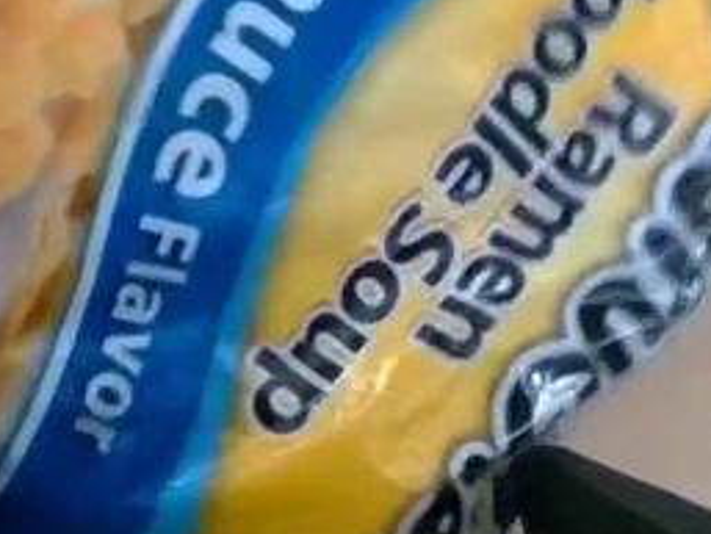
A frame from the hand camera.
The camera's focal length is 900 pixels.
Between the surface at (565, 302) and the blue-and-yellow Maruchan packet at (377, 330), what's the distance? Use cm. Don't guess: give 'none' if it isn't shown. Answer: 2.0 cm
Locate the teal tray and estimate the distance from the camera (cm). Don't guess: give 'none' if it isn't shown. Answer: none
